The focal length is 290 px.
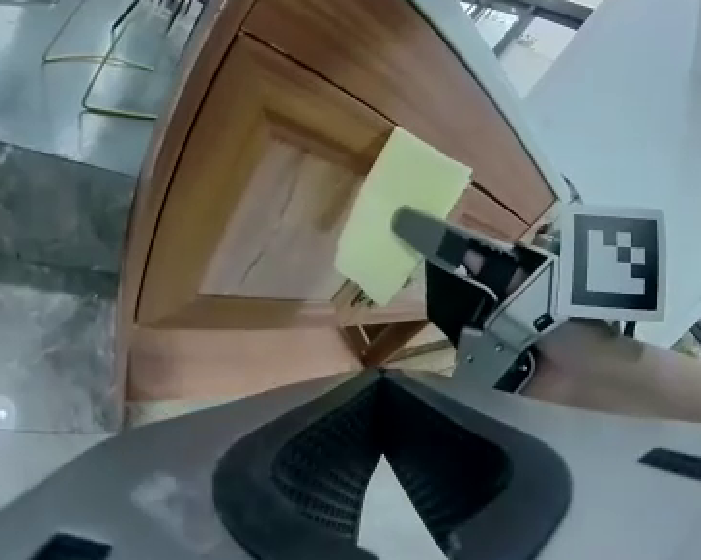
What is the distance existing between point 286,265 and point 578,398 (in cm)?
26.8

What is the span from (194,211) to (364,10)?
0.177 meters

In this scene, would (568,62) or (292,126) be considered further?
(568,62)

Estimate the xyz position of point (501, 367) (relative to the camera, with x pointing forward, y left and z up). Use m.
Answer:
(0.178, -0.097, -0.061)

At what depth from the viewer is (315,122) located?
0.181 meters

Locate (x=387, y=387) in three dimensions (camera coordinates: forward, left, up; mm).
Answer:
(104, -13, -39)

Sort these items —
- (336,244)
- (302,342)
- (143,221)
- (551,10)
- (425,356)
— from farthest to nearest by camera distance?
(551,10) > (425,356) > (302,342) > (336,244) > (143,221)

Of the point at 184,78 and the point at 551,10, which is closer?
the point at 184,78

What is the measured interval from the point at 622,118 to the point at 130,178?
304.5cm

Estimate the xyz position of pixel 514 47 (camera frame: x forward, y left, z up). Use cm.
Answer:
(243.9, -193.4, 269.7)

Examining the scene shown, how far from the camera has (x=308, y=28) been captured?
12.6cm

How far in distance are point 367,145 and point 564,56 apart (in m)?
3.219

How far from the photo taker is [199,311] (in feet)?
0.952

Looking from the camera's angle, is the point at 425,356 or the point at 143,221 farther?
the point at 425,356

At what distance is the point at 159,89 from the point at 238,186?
93.8cm

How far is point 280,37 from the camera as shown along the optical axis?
0.415 ft

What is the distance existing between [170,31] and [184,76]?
1883 millimetres

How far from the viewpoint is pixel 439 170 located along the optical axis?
21.2cm

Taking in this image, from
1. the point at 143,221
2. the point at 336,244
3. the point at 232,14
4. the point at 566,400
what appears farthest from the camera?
the point at 336,244

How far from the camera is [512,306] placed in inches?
6.02

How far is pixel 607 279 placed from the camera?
4.90 inches

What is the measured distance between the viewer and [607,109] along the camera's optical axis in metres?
1.630

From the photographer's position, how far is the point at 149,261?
0.693 ft
